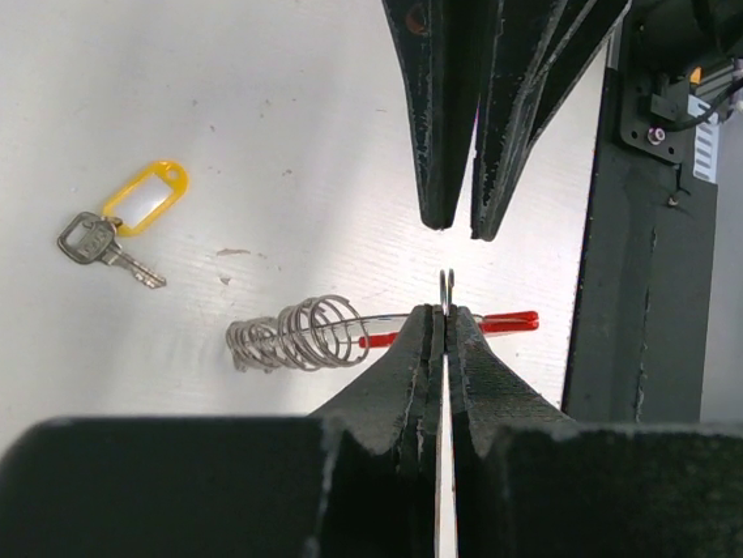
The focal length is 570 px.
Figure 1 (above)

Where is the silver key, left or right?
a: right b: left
b

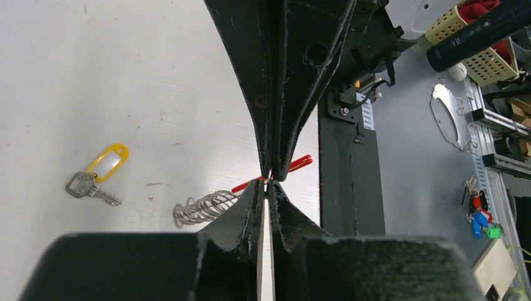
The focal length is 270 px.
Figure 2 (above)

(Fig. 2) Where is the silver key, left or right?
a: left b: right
a

